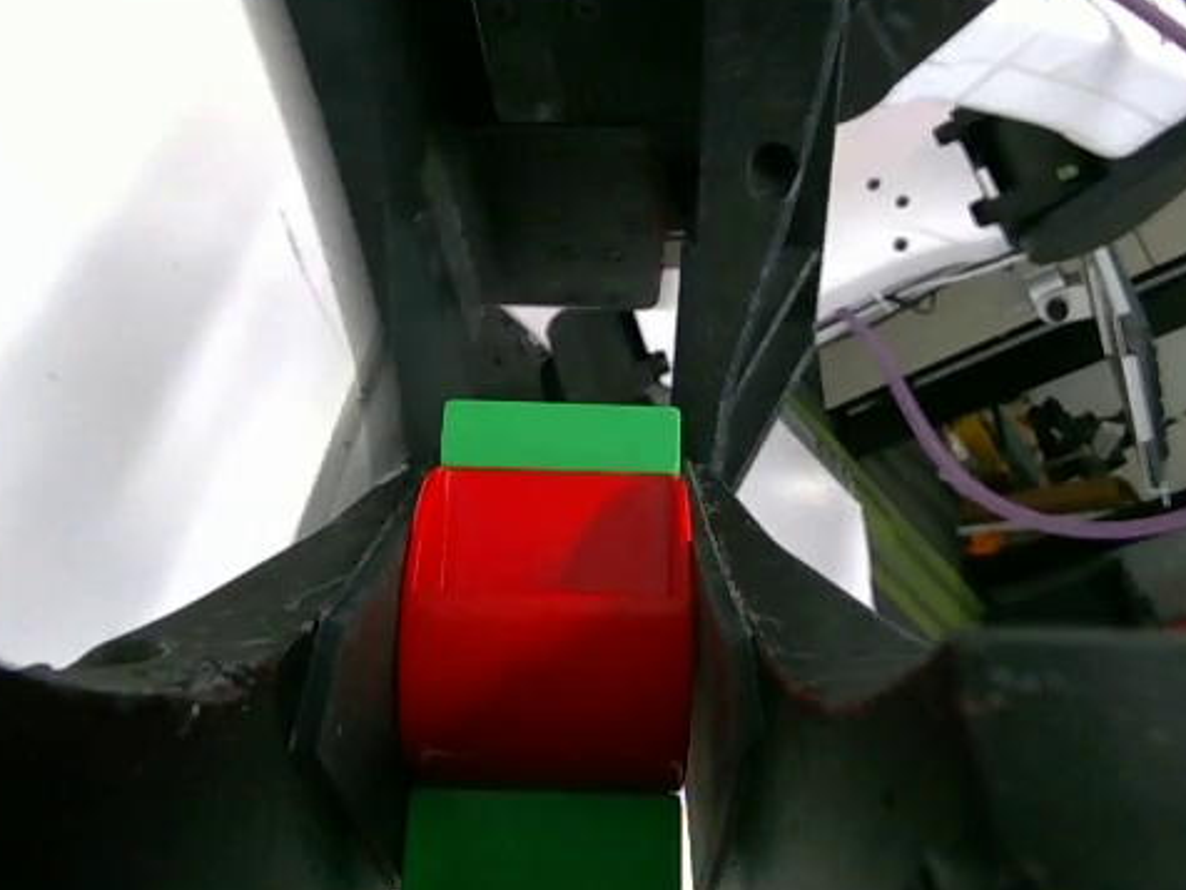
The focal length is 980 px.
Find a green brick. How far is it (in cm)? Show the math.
Position in the image: (519, 873)
Edge pixels: (404, 875), (678, 875)
Size in pixels = 678 − 404 = 274 px
True size ≈ 3.0 cm
Depth = focal length × true size ÷ size in pixels = 980 × 3.0 ÷ 274 = 10.7 cm
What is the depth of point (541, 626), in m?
0.109
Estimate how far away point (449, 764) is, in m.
0.110
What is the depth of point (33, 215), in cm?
45.5
